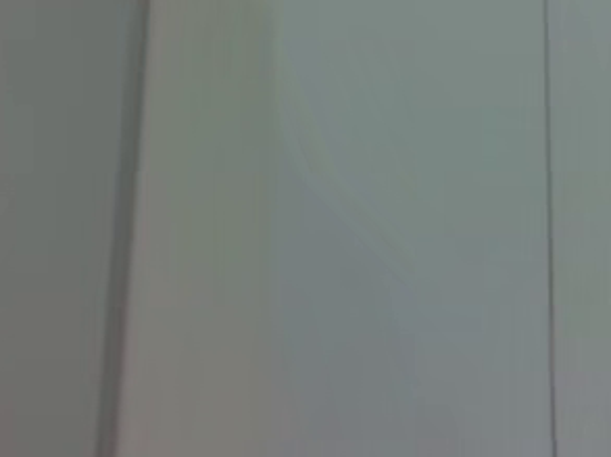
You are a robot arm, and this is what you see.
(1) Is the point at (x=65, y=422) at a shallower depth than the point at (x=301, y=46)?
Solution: no
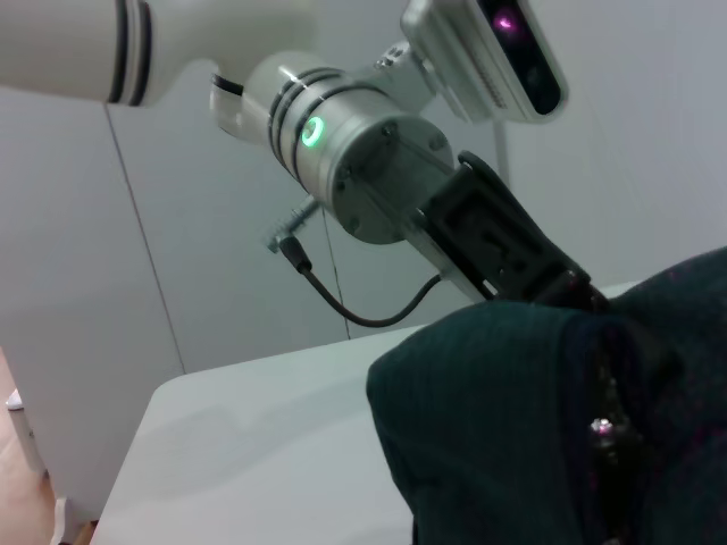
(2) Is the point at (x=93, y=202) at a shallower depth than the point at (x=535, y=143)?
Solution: no
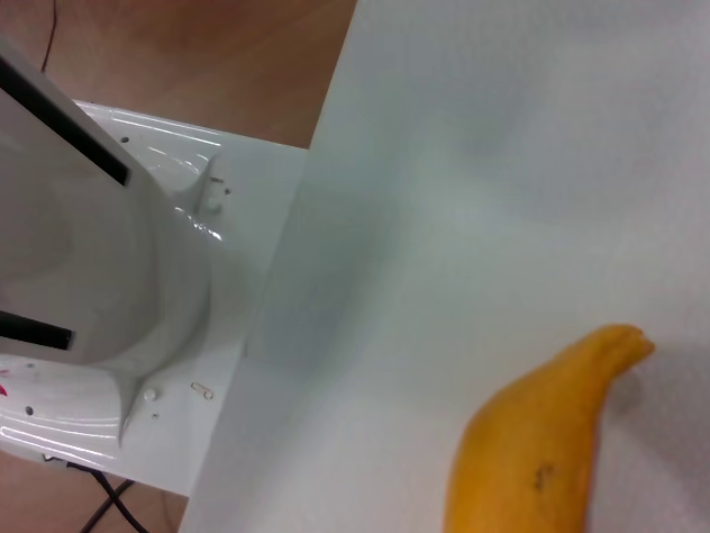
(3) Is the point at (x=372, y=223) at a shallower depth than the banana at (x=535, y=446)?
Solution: no
